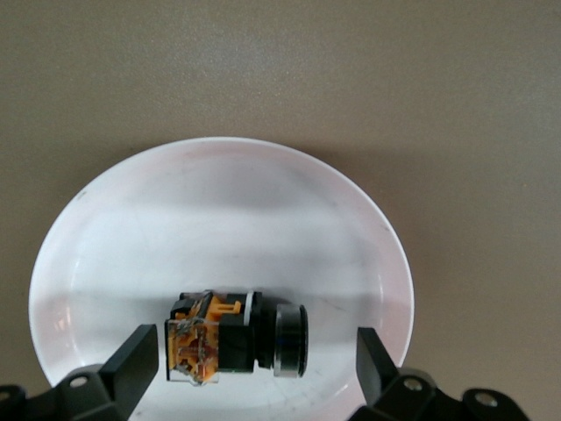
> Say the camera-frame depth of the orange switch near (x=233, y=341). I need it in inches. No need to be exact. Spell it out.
Six inches
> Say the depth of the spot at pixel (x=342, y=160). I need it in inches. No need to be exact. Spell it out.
Seven inches
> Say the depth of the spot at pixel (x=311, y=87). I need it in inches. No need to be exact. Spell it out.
Six inches
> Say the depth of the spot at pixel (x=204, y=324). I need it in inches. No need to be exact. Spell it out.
Six inches
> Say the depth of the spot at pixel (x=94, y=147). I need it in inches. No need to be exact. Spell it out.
Six inches
